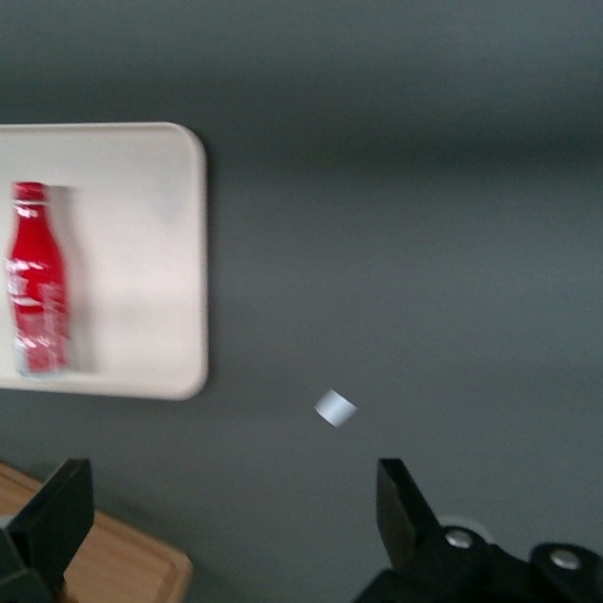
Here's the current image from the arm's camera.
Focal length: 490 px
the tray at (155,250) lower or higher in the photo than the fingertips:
higher
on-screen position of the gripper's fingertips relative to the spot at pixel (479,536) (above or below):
above
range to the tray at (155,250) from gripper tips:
0.355 metres
